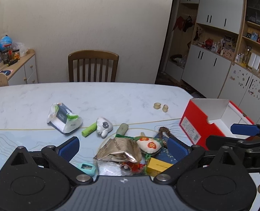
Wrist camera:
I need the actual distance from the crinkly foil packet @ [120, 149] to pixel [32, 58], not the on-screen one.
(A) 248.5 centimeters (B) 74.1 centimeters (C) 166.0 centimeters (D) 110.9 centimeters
(D)
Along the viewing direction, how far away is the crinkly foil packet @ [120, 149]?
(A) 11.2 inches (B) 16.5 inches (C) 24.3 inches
(A)
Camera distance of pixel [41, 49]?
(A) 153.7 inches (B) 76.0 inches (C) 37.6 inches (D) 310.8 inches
(C)
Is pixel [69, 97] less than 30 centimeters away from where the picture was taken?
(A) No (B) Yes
(A)
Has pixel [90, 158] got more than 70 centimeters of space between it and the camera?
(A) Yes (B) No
(B)
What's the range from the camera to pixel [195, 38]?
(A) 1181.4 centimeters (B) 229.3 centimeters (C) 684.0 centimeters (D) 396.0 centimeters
(B)
